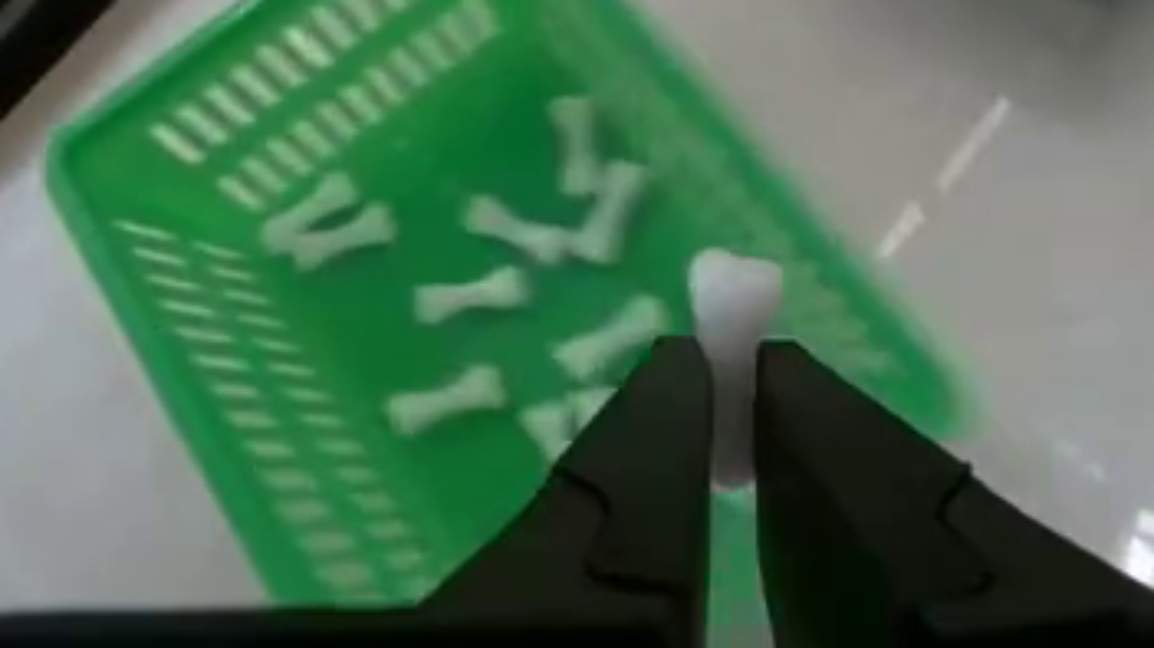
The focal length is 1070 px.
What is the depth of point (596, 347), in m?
0.240
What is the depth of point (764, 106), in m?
0.254
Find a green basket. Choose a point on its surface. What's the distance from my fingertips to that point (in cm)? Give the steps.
Where the fingertips would meet: at (733, 387), depth ≈ 11.0 cm
Green basket: at (244, 123), depth ≈ 23.4 cm
Forward = object depth - fingertip depth = 23.4 - 11.0 = 12.4 cm
Right of the fingertips ≈ -9.6 cm
Down from the fingertips ≈ -3.6 cm
Straight-line distance = √(forward² + right² + down²) = √(12.4² + (-9.6)² + (-3.6)²) = 16.1 cm
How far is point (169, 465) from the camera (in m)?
0.251
